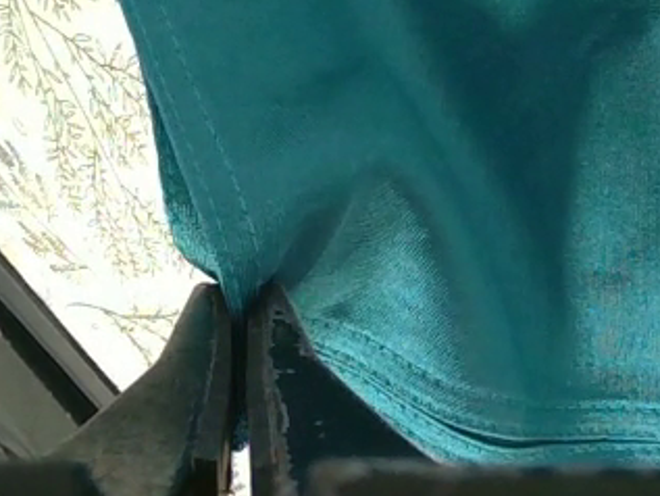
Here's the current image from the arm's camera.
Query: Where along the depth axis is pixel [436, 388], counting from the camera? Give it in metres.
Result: Approximately 0.179 m.
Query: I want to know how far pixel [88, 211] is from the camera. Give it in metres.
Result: Its depth is about 0.296 m.
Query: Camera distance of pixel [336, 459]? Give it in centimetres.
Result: Pixel [336, 459] sits about 7.9 cm away.
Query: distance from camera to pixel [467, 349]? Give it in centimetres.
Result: Close to 17.8 cm.
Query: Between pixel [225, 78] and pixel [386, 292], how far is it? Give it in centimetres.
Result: 5.1 cm
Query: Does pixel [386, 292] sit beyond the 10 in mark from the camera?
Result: No
